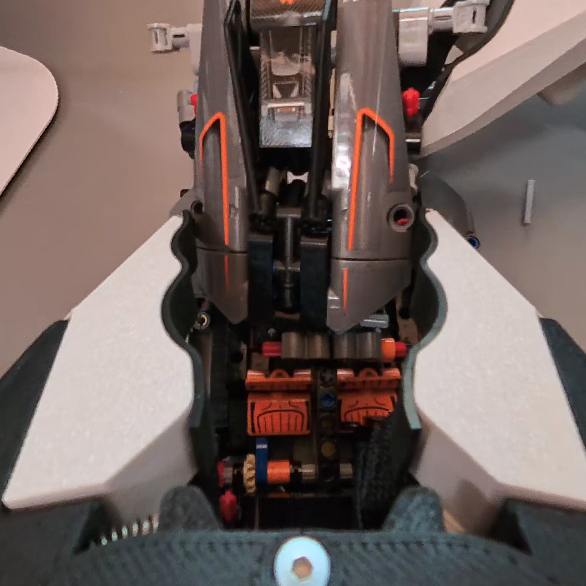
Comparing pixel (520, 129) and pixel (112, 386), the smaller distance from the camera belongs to pixel (112, 386).
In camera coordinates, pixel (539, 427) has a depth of 7 cm.
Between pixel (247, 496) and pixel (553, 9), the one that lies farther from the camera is pixel (247, 496).
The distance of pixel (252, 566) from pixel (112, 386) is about 4 cm.
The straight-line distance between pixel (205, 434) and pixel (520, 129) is 23 cm.
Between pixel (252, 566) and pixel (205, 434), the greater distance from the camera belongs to pixel (205, 434).
